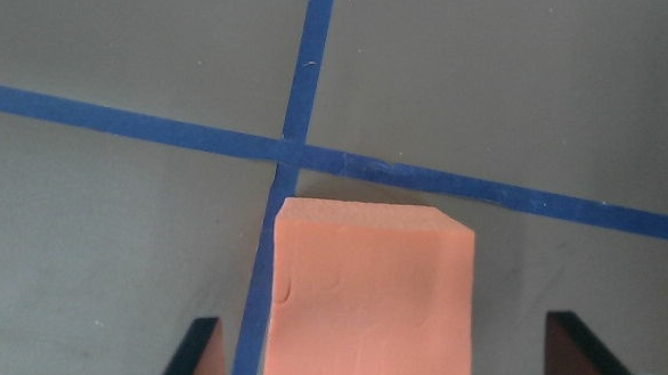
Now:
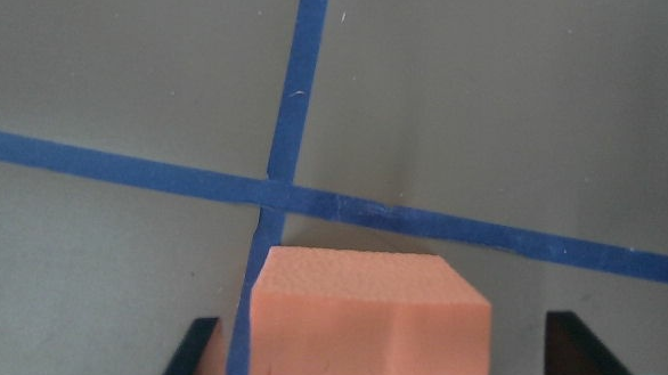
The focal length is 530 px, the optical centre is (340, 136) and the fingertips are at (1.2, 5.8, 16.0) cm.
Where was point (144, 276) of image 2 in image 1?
[174, 222]
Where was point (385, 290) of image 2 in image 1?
[386, 223]
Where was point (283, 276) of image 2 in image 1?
[299, 212]
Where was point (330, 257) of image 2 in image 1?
[338, 204]
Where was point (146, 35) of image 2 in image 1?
[176, 12]
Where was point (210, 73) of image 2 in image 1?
[232, 45]
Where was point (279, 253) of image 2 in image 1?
[294, 201]
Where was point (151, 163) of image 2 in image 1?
[180, 124]
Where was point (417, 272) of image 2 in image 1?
[413, 215]
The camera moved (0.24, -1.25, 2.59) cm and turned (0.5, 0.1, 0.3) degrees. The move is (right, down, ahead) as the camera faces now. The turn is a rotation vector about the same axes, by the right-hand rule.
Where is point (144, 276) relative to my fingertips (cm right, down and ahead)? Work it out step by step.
Same point in image 1: (174, 222)
Lens distortion: small
With the camera's turn undone = (174, 222) rotated by (-0.5, -0.1, -0.3) degrees = (173, 228)
Parallax in y = 228 - 276 = -48 px
Pixels from centre = 228 - 136 = 92 px
Depth = (focal length × move down - pixels from centre × move ahead) / parallax = (530 × (-1.25) - 92 × 2.59) / (-48) = (-662.5 - 238.28) / (-48) = -900.78 / (-48) = 18.8 cm
Right of the camera = (x - centre x) × depth / focal length = (144 - 340) × 18.8 / 530 = -7.0 cm
Down from the camera = (y - centre y) × depth / focal length = (276 - 136) × 18.8 / 530 = 5.0 cm
Offset = (right, down, depth) - fingertips = (-7.0, 5.0, 18.8) - (1.2, 5.8, 16.0) = (-8.2, -0.8, 2.8) cm
Would the fingertips close on that exact spot? no
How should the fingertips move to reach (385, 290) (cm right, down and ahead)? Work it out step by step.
Same point in image 1: (386, 223)
Lens distortion: small
With the camera's turn undone = (386, 223) rotated by (-0.5, -0.1, -0.3) degrees = (386, 228)
Parallax in y = 228 - 290 = -62 px
Pixels from centre = 228 - 136 = 92 px
Depth = (focal length × move down - pixels from centre × move ahead) / parallax = (530 × (-1.25) - 92 × 2.59) / (-62) = (-662.5 - 238.28) / (-62) = -900.78 / (-62) = 14.5 cm
Right of the camera = (x - centre x) × depth / focal length = (385 - 340) × 14.5 / 530 = 1.2 cm
Down from the camera = (y - centre y) × depth / focal length = (290 - 136) × 14.5 / 530 = 4.2 cm
Offset = (right, down, depth) - fingertips = (1.2, 4.2, 14.5) - (1.2, 5.8, 16.0) = (0.0, -1.6, -1.5) cm
Would the fingertips close on that exact spot? maybe
